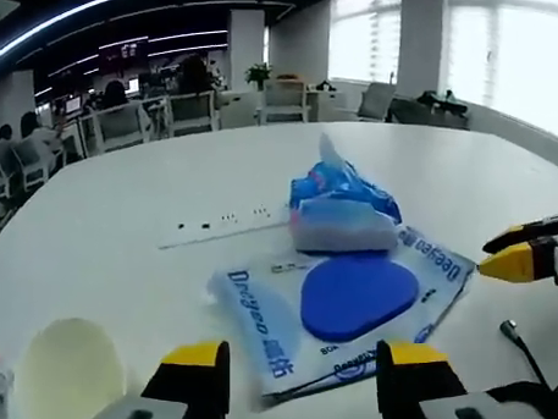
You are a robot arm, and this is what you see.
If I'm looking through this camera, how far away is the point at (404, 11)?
Approximately 2.18 m.
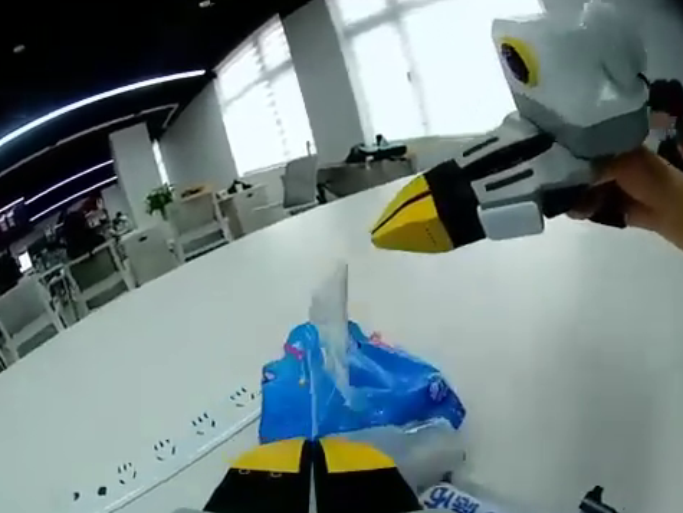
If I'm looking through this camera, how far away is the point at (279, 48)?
Approximately 2.93 m.
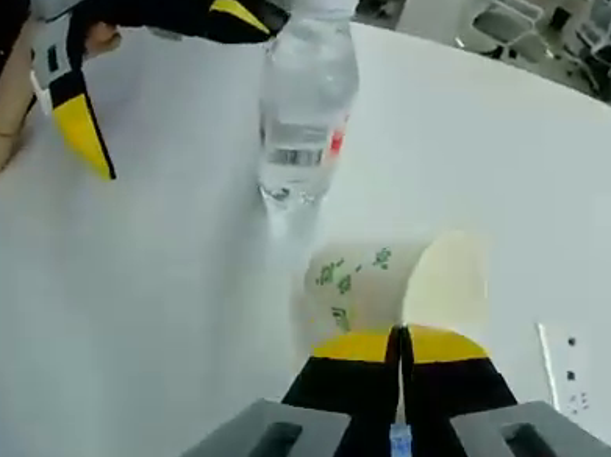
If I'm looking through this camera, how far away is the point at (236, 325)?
Approximately 0.22 m.
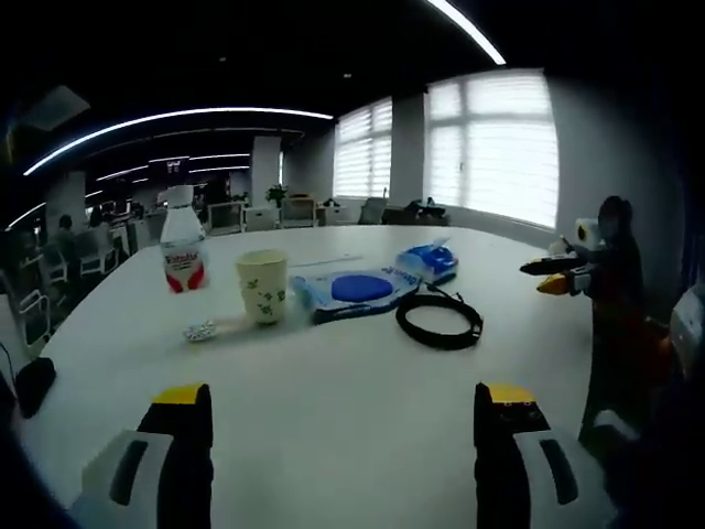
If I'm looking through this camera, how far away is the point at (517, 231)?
Approximately 1.72 m.
